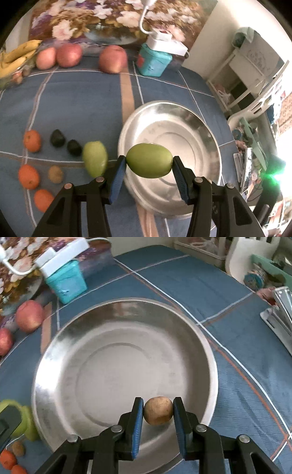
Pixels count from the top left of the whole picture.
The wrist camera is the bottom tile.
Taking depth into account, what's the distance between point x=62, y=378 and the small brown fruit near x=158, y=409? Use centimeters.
15.3 centimeters
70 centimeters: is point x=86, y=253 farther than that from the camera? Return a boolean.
false
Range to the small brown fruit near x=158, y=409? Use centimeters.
11.0 centimeters
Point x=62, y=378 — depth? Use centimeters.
18.5 centimeters
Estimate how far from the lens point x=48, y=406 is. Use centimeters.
15.3 centimeters
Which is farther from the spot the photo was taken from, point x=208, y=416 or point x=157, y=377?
point x=157, y=377
